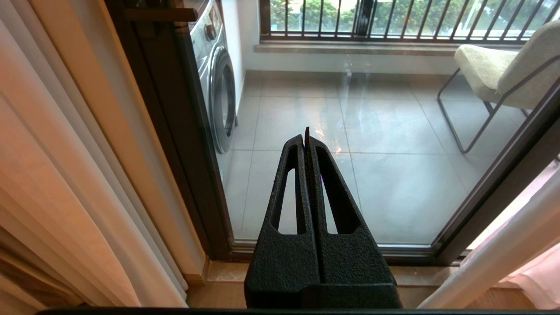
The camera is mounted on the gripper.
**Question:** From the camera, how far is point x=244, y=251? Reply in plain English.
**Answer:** 1.129 metres, roughly.

